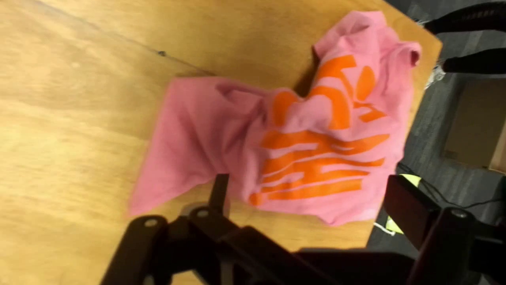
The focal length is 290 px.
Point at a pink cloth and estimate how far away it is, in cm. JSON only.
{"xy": [308, 151], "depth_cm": 24.1}
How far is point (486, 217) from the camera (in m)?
1.81
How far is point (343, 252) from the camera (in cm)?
9.6
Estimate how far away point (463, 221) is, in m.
0.11
